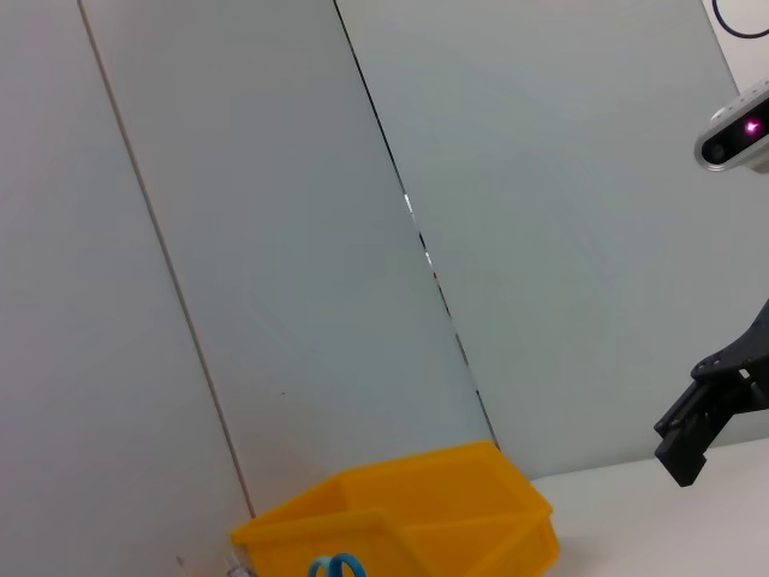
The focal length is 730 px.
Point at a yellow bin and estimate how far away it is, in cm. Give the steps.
Pixel: (454, 511)
Edges: (275, 509), (550, 509)
Size in the image = 550 - 275 = 275 px
True size: about 23.1 cm
Distance = focal length * true size / size in the image = 730 * 23.1 / 275 = 61.3 cm
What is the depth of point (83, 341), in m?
0.567
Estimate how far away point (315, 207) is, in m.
0.823
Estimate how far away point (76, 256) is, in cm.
58.4
